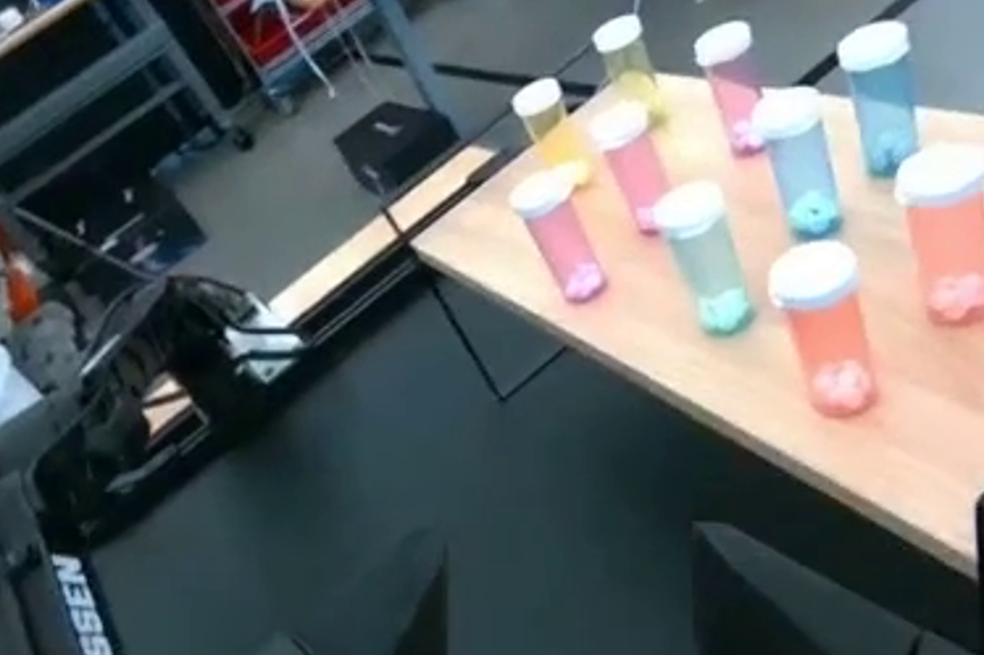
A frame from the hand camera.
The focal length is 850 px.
Question: If the pink medicine bottle at (x=811, y=274) and the yellow bottle at (x=538, y=103) swapped places, would the pink medicine bottle at (x=811, y=274) look bigger to the camera afterward?
Answer: No

Question: If the robot collected items in top-down order as shown in the photo, which of the blue bottle at (x=877, y=48) or the pink medicine bottle at (x=811, y=274) would be collected later?
Answer: The pink medicine bottle

Question: Measuring in pixels up from the bottom edge of the photo, is the pink medicine bottle at (x=811, y=274) at a greater height than the blue bottle at (x=877, y=48)?
Answer: No

Question: If a sheet were pulled sideways across the picture so it covered the yellow bottle at (x=538, y=103) before the blue bottle at (x=877, y=48), which side would it come from, right or left?
Answer: Left

Question: If this photo were mirrored horizontally, which would appear on the right, the yellow bottle at (x=538, y=103) or the blue bottle at (x=877, y=48)?
Answer: The yellow bottle

Question: Which side of the frame should the arm head for if it wants to touch the pink medicine bottle at (x=811, y=274): right or left?
Answer: Right

